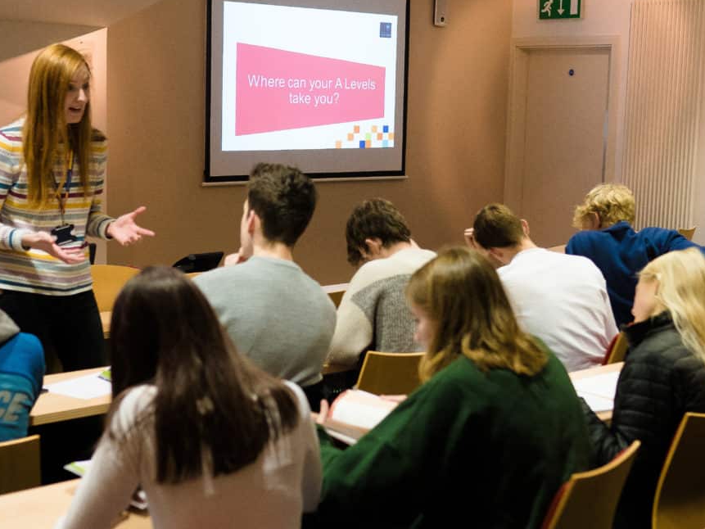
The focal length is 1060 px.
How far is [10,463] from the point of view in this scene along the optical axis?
236cm

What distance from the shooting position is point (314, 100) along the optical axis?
7.78 metres

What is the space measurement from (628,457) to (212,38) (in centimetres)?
545

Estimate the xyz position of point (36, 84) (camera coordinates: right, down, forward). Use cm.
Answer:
(-94, -54, 316)

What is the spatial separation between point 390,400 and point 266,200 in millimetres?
629

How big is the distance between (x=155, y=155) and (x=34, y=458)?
15.5ft

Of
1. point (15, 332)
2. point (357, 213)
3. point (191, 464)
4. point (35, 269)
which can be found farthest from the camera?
point (357, 213)

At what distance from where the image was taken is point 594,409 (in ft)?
9.80

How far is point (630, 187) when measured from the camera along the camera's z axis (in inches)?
338

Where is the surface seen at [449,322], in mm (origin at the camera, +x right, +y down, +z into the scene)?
(202, 119, 2202)

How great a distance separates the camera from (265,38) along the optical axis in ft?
24.3

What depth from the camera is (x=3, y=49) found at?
538 centimetres

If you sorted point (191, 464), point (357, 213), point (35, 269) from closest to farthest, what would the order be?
1. point (191, 464)
2. point (35, 269)
3. point (357, 213)

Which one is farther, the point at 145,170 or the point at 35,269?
the point at 145,170

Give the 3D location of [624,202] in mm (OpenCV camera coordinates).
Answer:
(1302, -297, 5095)

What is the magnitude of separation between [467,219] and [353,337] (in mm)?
5717

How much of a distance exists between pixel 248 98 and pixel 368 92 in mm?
1159

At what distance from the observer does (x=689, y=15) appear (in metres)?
8.10

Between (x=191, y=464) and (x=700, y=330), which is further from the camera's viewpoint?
(x=700, y=330)

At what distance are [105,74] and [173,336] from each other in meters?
4.32

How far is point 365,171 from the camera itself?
27.0 ft

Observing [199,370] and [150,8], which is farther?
[150,8]

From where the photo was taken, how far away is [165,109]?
273 inches
